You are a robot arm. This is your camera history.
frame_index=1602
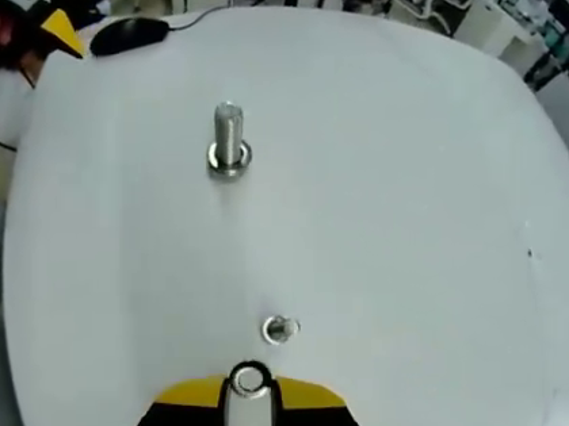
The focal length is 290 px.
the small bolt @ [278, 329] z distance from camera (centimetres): 19
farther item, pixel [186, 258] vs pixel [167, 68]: pixel [167, 68]
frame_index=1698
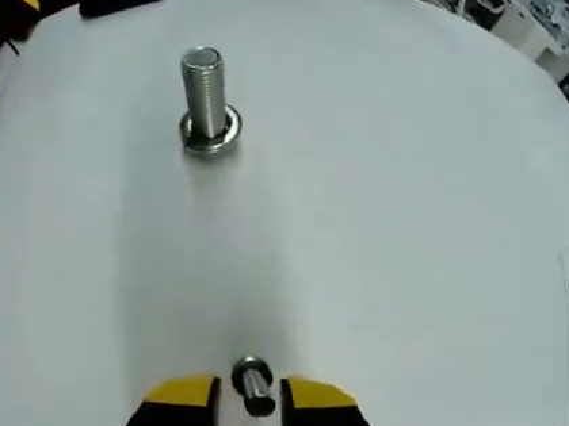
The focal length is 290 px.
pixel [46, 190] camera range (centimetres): 15
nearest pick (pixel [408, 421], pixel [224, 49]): pixel [408, 421]
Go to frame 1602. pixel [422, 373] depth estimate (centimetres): 20
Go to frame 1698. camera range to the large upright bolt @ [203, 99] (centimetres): 13
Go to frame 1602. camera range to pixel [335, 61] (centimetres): 35
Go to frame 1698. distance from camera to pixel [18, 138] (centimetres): 16
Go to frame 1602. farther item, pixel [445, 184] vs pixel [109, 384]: pixel [445, 184]
